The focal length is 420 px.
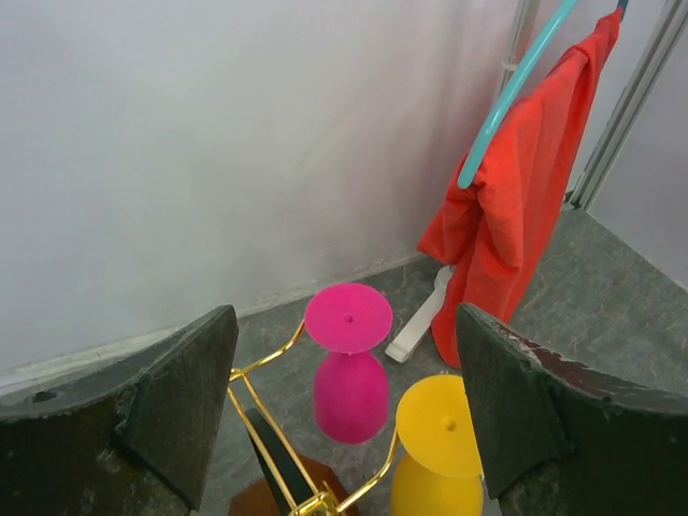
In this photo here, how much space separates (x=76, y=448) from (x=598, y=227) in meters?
0.937

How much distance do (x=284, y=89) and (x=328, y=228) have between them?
22.3 centimetres

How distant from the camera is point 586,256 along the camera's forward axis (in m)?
0.773

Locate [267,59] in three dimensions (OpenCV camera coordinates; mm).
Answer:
(-86, -203, 429)

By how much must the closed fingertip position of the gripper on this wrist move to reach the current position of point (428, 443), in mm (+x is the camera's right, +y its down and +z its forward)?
(54, 105, 128)

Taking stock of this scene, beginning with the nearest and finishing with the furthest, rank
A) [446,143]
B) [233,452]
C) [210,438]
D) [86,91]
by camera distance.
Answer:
[210,438] → [86,91] → [233,452] → [446,143]

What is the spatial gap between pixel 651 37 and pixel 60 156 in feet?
2.804

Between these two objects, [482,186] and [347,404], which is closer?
[482,186]

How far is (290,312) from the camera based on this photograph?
2.226 ft

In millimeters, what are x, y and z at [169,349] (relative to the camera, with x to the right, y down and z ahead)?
(-44, 22, 101)

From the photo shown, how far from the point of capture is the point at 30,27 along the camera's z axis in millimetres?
341

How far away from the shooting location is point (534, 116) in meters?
0.372

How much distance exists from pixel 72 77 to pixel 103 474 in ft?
1.385

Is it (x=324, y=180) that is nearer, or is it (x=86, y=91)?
(x=86, y=91)

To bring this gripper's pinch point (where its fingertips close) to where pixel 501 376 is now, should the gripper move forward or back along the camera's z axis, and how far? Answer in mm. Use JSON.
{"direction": "back", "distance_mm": 46}

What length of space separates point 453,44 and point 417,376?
0.440 metres

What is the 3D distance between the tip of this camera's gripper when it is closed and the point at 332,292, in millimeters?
234

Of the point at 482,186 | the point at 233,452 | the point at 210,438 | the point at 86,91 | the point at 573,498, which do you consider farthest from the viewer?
the point at 233,452

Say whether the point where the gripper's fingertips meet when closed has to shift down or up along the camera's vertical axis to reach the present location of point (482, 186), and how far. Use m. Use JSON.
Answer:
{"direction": "up", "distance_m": 0.079}

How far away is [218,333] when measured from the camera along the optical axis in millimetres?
127

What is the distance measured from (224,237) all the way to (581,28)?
57.4 cm

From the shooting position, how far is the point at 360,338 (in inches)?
13.73

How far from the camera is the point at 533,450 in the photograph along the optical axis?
8.5 centimetres

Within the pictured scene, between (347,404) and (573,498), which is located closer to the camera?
(573,498)

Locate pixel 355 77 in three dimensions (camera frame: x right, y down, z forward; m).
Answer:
(0.005, -0.207, 0.481)

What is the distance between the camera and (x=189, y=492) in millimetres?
104

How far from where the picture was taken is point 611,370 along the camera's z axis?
61.1 centimetres
